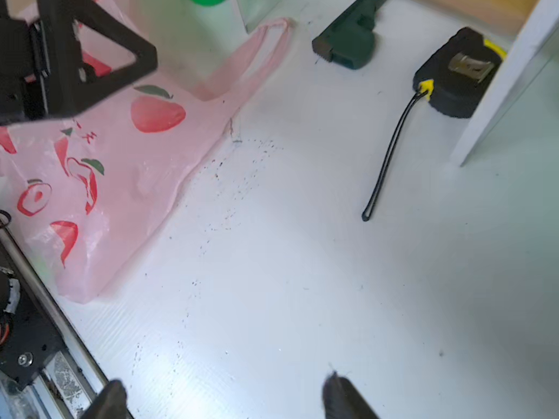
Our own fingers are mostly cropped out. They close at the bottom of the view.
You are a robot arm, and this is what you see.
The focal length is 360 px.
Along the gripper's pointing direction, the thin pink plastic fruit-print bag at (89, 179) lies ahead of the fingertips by 27.7 centimeters.
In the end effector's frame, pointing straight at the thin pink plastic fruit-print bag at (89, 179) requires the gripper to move down.
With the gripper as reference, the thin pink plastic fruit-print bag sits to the left.
